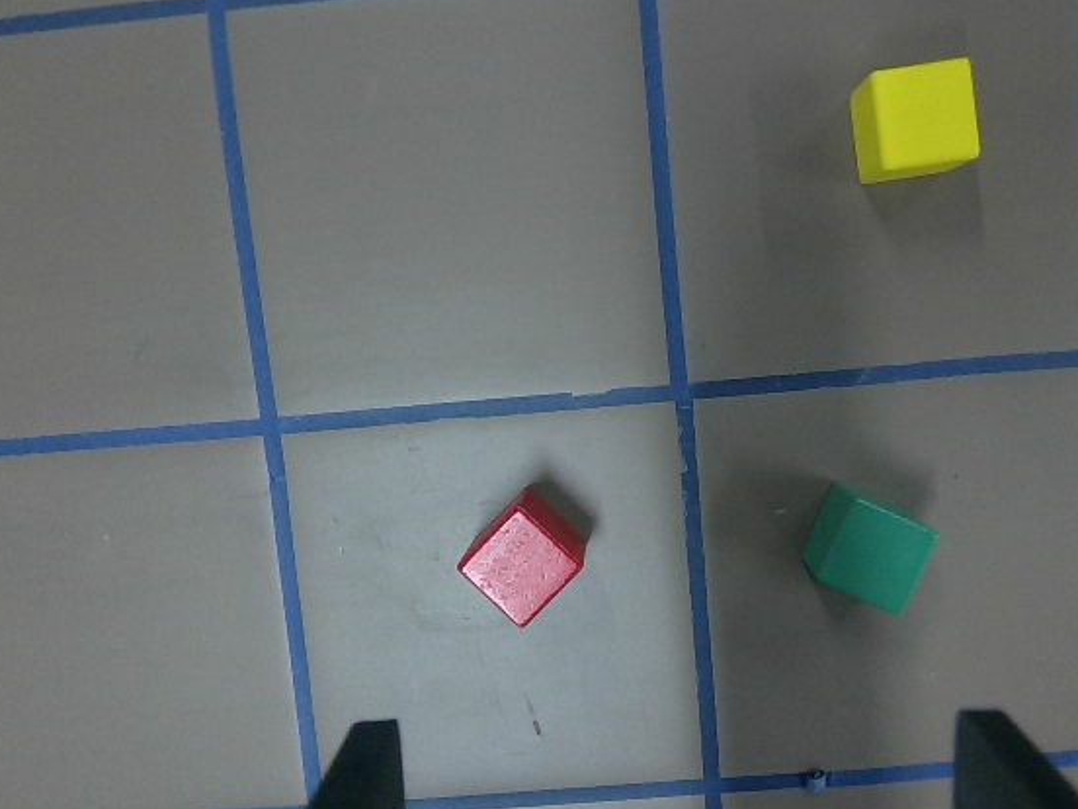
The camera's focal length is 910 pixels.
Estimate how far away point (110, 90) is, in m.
0.510
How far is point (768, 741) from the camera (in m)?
0.540
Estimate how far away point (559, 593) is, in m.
0.534
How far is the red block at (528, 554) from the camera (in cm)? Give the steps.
Real size ~ 5.8 cm
Edge pixels: (489, 596), (561, 519)
Apparent size = sqrt((561 - 489)**2 + (596 - 519)**2) = 105 px
Distance = focal length * real size / apparent size = 910 * 5.8 / 105 = 50.3 cm
